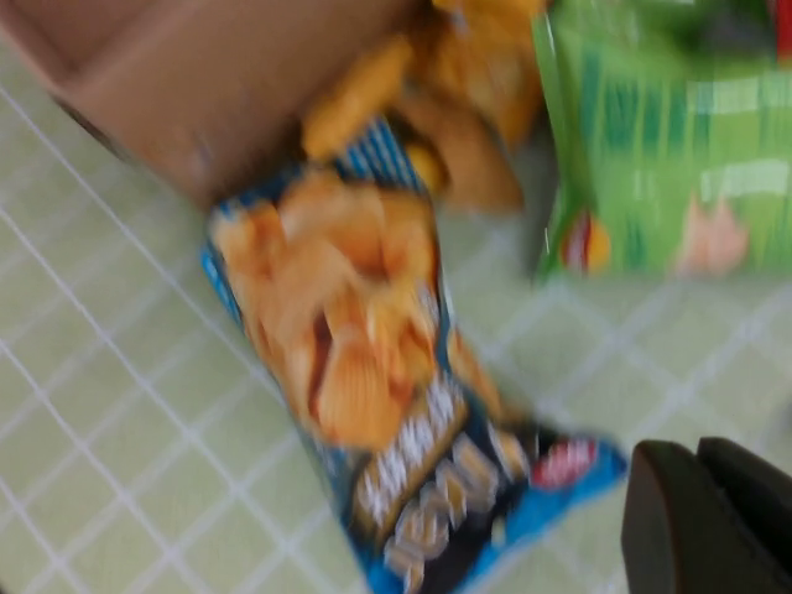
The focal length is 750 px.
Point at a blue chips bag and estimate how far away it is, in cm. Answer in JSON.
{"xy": [323, 259], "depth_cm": 35.6}
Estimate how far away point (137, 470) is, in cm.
40.3
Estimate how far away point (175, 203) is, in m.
0.442
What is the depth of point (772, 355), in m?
0.360
